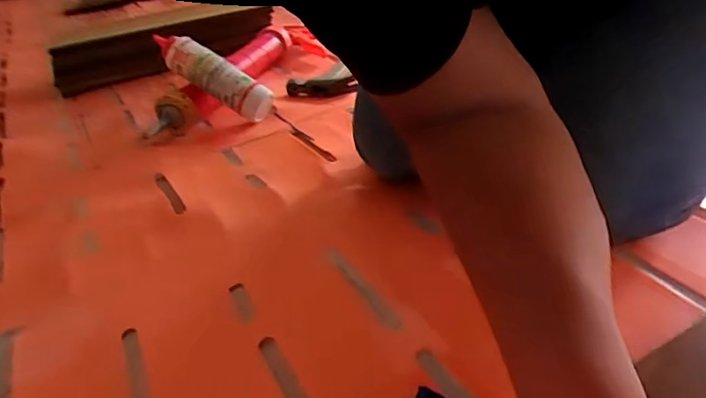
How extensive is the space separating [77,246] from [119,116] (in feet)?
1.499

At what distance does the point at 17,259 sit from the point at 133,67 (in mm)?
578

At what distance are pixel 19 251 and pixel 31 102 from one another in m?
0.548

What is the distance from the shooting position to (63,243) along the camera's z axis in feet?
2.056

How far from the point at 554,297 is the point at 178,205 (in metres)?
0.478

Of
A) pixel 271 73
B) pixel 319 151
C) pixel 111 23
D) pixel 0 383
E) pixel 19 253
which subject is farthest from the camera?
pixel 111 23

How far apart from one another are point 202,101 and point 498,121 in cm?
62.0

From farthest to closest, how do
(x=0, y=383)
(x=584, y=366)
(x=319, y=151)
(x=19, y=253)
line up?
(x=319, y=151)
(x=19, y=253)
(x=0, y=383)
(x=584, y=366)

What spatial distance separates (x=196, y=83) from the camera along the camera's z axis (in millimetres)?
853

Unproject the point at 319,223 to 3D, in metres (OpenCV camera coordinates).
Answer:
(-0.038, 0.028, 0.626)

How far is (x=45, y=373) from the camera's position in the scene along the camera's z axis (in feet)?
1.487

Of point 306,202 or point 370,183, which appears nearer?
point 306,202

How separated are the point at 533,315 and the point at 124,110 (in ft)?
2.981

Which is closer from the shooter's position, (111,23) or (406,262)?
(406,262)

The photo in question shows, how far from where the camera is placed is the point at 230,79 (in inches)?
33.23

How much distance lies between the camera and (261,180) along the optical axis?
2.263ft

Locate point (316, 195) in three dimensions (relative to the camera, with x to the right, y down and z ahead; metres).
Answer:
(-0.043, -0.004, 0.653)

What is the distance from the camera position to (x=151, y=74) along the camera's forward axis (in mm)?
1098

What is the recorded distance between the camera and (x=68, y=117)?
1.027m

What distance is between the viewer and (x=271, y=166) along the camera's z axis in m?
0.714

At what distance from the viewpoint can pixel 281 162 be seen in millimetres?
719

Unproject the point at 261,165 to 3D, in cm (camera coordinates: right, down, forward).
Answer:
(-12.1, -4.5, 72.3)

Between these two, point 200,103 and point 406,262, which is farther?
point 200,103
